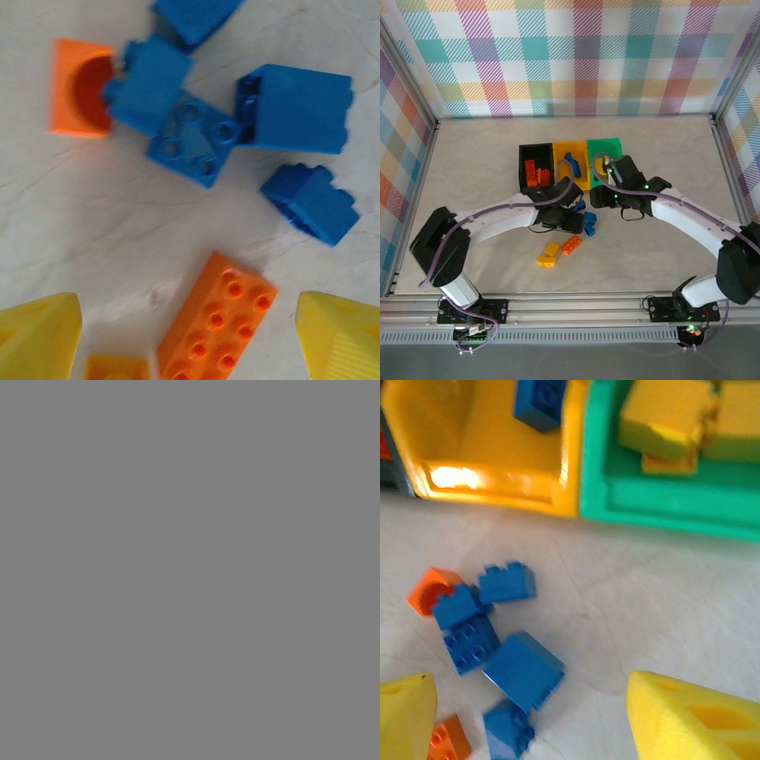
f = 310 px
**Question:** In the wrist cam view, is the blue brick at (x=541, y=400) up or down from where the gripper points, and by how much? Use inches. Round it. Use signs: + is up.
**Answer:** 3

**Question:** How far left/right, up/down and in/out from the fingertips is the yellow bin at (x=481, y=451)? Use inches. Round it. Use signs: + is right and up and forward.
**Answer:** [-1, 2, 8]

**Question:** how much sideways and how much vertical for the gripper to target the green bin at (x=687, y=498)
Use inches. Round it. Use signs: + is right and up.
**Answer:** [3, 1]

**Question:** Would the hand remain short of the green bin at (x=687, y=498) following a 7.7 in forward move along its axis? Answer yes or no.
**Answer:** no

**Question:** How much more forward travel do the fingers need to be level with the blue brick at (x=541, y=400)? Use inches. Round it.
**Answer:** 7

